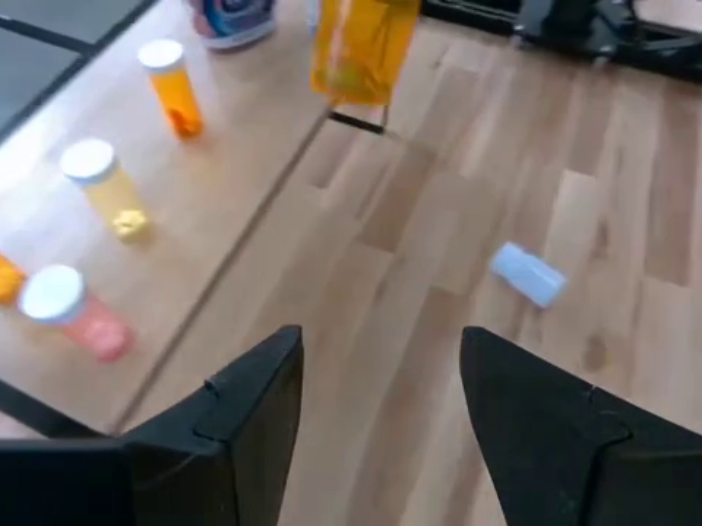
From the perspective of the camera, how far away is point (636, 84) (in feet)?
1.901

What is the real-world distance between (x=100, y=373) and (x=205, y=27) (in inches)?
10.33

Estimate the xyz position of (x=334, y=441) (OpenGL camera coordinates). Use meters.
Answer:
(-0.013, -0.141, -0.370)

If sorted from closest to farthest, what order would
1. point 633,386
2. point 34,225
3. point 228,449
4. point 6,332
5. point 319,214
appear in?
point 228,449, point 6,332, point 34,225, point 633,386, point 319,214

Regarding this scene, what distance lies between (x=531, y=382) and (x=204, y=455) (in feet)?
0.169

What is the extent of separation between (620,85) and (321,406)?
0.525m

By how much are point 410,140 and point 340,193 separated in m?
0.108

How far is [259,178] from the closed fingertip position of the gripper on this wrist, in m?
0.225

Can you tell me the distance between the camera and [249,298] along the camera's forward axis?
432 mm

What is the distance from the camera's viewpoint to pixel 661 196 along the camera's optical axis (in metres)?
0.491

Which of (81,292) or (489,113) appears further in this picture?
(489,113)

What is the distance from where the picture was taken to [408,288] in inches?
17.22

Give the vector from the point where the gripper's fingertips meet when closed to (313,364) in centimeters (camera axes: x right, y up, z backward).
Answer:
(-4.1, -6.6, -29.1)

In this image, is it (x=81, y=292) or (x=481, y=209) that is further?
(x=481, y=209)

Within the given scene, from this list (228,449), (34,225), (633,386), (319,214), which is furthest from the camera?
(319,214)

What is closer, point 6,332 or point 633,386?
point 6,332

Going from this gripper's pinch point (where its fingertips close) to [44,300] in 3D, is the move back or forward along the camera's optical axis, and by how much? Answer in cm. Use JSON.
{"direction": "forward", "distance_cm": 9.1}

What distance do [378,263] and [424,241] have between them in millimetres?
53

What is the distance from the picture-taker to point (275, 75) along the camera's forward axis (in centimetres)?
36.0

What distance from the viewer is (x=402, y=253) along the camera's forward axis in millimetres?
457

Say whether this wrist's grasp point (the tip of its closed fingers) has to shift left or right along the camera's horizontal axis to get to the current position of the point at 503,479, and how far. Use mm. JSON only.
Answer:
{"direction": "right", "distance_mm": 18}

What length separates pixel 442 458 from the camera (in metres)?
0.364

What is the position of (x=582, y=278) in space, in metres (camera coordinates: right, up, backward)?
(0.217, -0.014, -0.442)

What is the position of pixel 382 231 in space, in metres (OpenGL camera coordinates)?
(0.031, 0.031, -0.470)

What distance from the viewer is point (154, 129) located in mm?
329

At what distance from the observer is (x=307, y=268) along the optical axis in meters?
0.449

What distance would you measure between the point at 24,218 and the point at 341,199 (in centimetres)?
27.9
